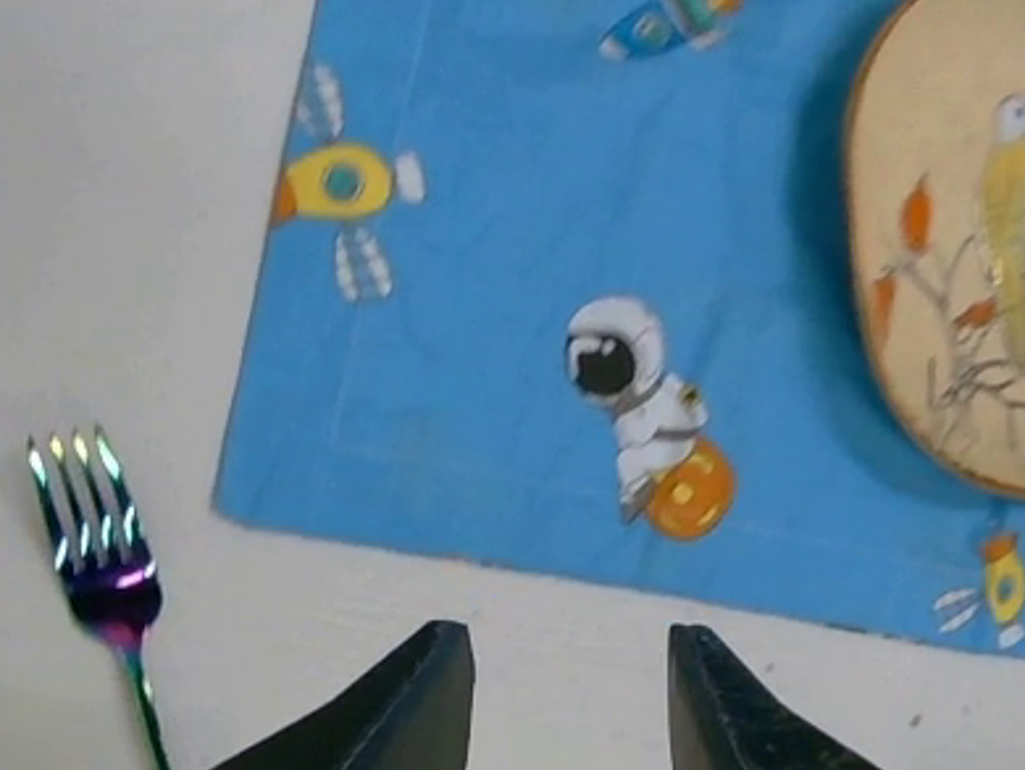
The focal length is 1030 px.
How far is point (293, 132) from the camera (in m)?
0.290
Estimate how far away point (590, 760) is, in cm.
33.8
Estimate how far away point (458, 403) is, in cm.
31.3
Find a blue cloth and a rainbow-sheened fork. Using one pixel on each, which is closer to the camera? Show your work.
Blue cloth: pixel (521, 201), depth ~ 31.8 cm
Rainbow-sheened fork: pixel (101, 558), depth ~ 27.5 cm
Compare the depths: 27.5 < 31.8
Answer: rainbow-sheened fork
